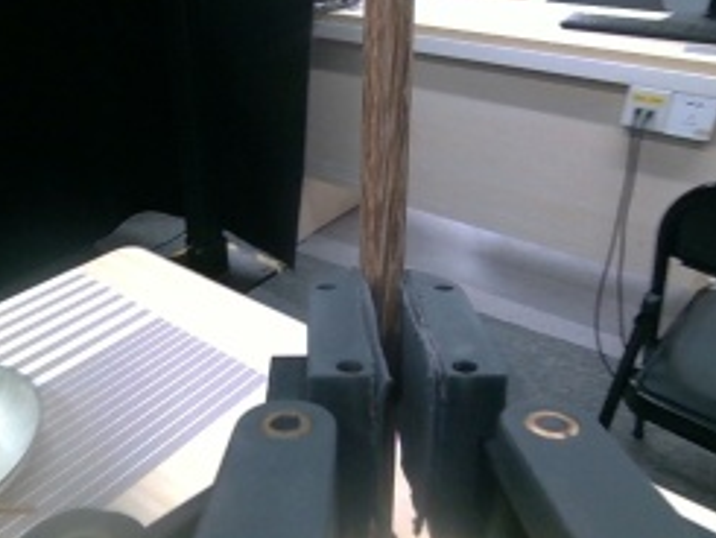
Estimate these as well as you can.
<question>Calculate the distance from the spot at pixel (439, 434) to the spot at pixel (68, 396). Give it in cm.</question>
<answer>52.4 centimetres</answer>
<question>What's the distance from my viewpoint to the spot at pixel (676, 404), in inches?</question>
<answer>35.5 inches</answer>
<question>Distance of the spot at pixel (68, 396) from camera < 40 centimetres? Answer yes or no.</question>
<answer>no</answer>
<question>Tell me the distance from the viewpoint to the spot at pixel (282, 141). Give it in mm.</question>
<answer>1516 millimetres</answer>
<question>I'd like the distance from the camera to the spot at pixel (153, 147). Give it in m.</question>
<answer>1.803 metres</answer>
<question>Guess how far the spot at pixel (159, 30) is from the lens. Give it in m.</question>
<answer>1.585 metres</answer>
